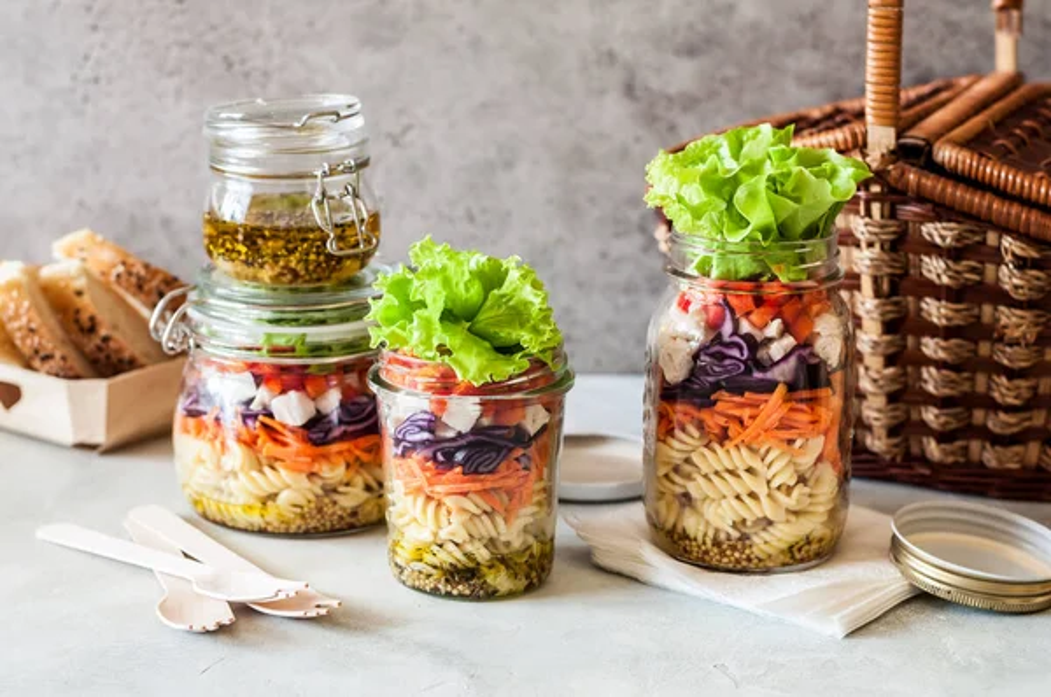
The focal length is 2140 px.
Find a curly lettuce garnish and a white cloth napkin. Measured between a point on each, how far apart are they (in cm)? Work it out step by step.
Curly lettuce garnish: pixel (754, 198), depth ≈ 88.9 cm
White cloth napkin: pixel (766, 594), depth ≈ 91.1 cm
Gap in the image plane ≈ 16.7 cm
Depth gap = 91.1 − 88.9 = 2.2 cm
Straight-line distance = √(gap in the image plane² + depth gap²) = √(16.7² + 2.2²) = 16.8 cm
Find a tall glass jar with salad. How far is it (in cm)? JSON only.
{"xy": [750, 356], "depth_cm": 90.6}
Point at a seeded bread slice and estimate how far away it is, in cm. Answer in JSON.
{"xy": [98, 319], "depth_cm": 111.5}
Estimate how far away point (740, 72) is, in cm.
118.1
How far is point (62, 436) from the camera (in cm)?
110.9
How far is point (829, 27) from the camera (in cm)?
116.8
